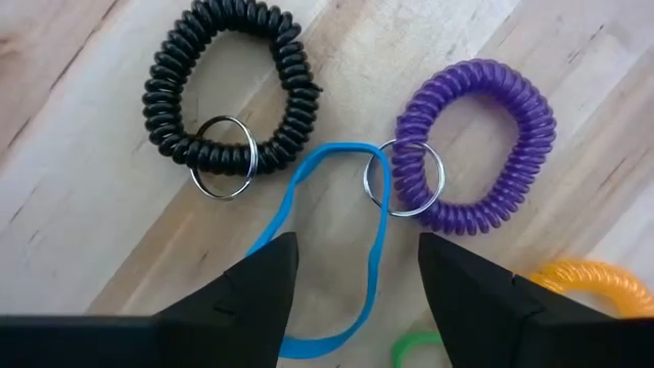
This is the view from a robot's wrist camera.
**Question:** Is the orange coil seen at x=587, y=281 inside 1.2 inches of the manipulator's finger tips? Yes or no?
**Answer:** no

